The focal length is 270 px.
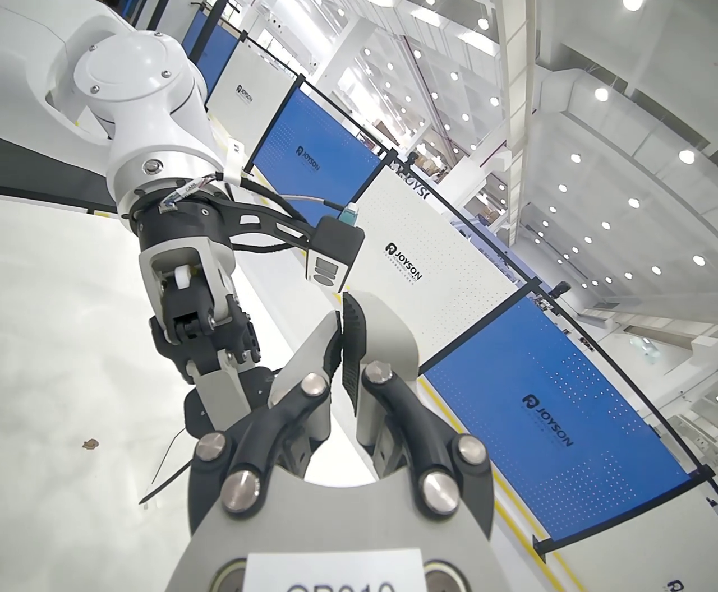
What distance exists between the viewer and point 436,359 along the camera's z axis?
1474mm

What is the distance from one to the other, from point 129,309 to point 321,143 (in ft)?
4.419

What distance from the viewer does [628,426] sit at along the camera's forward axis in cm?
118.9

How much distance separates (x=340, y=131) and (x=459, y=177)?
7.855ft

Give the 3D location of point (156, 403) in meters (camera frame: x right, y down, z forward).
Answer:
(-0.256, 0.163, 0.342)

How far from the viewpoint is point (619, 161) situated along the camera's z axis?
104.12 inches

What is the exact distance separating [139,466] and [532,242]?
5.640 metres

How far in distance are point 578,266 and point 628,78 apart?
3.387 meters

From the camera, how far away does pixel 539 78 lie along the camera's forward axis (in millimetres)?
2614

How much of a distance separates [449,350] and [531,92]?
9.490 ft

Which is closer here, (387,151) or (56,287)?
(56,287)

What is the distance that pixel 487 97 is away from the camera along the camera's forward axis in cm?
293.0

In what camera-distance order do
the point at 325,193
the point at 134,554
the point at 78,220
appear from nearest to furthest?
the point at 134,554 → the point at 78,220 → the point at 325,193

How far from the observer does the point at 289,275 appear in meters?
1.517

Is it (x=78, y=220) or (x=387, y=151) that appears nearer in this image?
(x=78, y=220)

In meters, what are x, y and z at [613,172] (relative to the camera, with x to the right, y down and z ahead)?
(2.862, -1.166, 2.804)

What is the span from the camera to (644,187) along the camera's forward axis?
2622 millimetres

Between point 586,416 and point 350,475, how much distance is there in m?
1.440

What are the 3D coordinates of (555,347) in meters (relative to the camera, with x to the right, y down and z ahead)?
(0.970, 0.331, 1.265)

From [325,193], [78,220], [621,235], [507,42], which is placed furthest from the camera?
[621,235]

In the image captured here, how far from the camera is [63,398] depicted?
0.275 meters

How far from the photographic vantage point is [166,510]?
271mm

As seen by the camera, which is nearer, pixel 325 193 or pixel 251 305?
pixel 251 305
